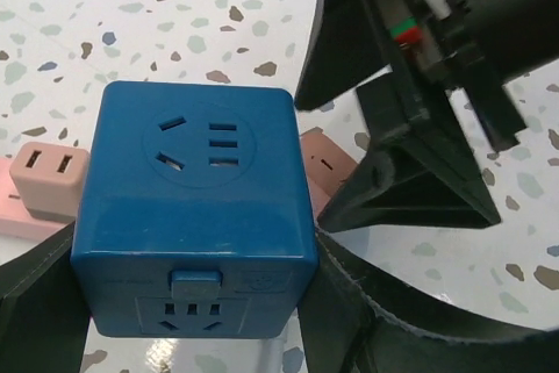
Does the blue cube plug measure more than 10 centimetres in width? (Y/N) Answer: N
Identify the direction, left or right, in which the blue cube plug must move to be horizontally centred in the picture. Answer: right
